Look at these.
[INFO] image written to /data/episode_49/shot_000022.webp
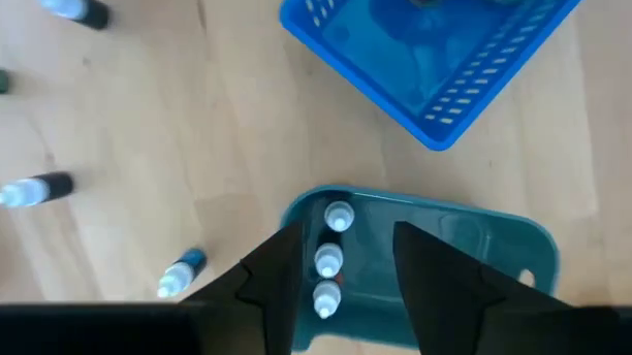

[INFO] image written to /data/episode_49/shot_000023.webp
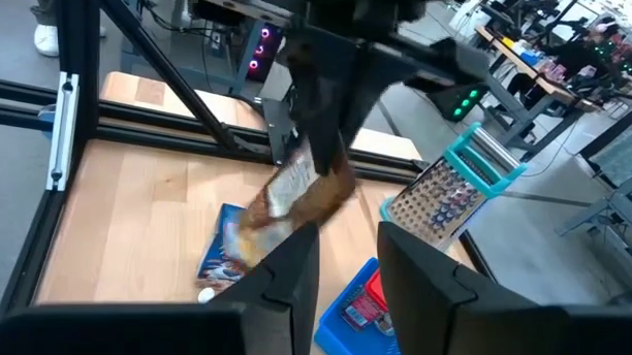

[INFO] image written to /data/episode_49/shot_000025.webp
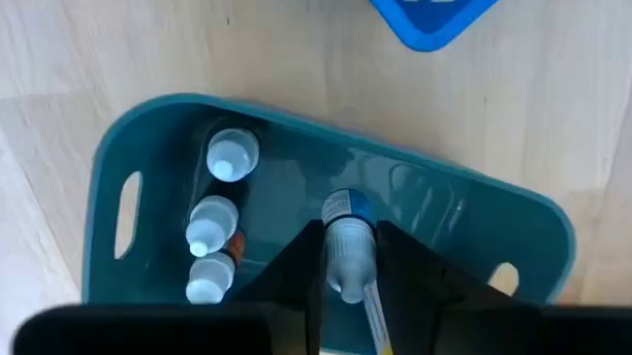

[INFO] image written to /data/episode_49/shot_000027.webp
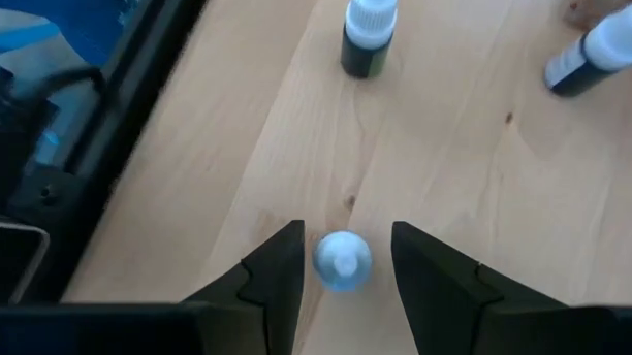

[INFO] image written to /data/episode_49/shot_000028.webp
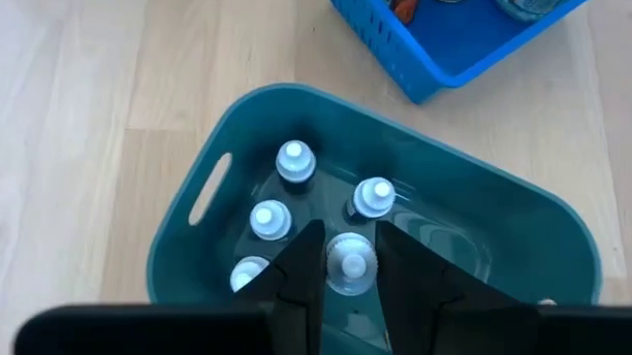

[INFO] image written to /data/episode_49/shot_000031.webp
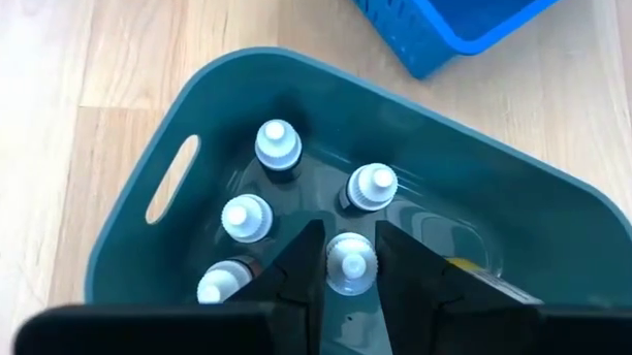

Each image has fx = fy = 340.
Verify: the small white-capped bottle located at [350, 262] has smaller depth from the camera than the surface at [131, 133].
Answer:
Yes.
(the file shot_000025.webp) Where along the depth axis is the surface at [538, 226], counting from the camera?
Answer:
Roughly 0.120 m.
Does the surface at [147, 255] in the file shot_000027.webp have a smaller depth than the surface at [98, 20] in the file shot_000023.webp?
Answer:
Yes.
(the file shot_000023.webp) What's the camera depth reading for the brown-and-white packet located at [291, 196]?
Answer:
Roughly 0.215 m.
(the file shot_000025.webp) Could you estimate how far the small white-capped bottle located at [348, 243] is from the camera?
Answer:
Roughly 0.093 m.
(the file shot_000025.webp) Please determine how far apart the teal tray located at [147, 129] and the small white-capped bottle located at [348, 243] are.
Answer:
Roughly 0.069 m.
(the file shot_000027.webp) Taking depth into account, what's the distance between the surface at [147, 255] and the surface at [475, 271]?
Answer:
Roughly 0.121 m.
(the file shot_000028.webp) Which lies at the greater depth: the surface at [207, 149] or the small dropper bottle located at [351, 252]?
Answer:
The surface at [207, 149].
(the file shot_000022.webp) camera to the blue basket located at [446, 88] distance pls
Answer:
Roughly 0.219 m.
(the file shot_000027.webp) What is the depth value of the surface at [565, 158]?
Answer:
Roughly 0.136 m.
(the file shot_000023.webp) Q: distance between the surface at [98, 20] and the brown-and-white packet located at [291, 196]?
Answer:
Roughly 0.376 m.
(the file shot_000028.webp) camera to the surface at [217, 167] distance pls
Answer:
Roughly 0.188 m.
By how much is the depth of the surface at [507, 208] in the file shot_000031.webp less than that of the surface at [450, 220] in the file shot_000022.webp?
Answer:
0.103 m.
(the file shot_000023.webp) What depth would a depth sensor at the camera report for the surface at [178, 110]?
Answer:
Roughly 0.634 m.
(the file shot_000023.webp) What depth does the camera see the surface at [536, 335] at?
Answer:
Roughly 0.039 m.
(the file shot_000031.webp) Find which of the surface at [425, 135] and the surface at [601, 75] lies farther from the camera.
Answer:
The surface at [601, 75].
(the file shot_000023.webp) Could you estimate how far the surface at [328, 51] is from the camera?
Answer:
Roughly 0.181 m.
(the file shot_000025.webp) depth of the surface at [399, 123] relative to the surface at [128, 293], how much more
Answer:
Roughly 0.030 m.
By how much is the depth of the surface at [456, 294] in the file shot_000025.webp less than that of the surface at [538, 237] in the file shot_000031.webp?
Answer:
0.073 m.
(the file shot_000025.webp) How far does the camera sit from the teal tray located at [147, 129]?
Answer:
Roughly 0.102 m.
